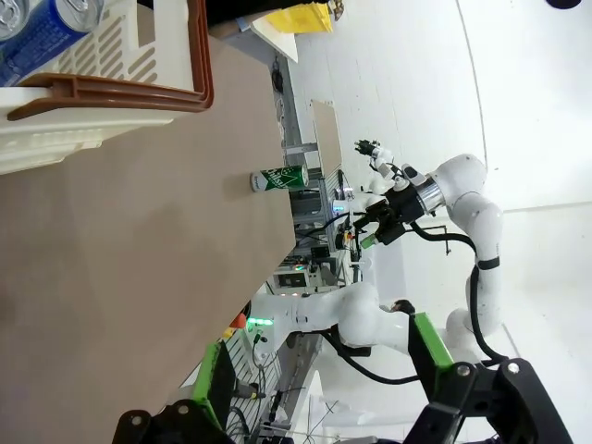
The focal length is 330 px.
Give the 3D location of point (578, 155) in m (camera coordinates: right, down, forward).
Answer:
(3.735, -1.130, 3.316)

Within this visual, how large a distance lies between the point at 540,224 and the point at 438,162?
1.686 metres

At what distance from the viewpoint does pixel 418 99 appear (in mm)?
4025

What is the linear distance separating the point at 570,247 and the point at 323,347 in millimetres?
3706

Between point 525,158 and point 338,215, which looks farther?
point 525,158

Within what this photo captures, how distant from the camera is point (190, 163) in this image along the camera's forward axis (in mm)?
538

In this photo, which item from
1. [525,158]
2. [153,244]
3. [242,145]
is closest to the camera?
[153,244]

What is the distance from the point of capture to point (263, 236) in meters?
0.844

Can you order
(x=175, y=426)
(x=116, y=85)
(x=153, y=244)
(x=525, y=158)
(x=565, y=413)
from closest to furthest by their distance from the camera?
1. (x=175, y=426)
2. (x=116, y=85)
3. (x=153, y=244)
4. (x=565, y=413)
5. (x=525, y=158)

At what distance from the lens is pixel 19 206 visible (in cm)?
23.6

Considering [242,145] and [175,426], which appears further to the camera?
[242,145]

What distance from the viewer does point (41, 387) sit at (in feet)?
0.775

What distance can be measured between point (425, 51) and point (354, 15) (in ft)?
3.705

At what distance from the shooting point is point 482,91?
371.3cm

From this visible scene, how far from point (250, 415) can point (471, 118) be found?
432.5 cm

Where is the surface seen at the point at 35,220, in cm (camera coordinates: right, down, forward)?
(-26.4, -1.9, 25.6)

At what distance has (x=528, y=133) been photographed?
11.763 feet

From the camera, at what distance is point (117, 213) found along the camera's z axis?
0.374 m

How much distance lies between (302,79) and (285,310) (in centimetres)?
435.7

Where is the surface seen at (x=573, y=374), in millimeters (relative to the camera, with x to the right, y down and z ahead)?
(2746, 1364, 2373)

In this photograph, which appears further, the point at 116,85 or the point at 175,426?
the point at 116,85

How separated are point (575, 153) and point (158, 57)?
5.019 meters

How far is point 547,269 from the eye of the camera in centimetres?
381.2
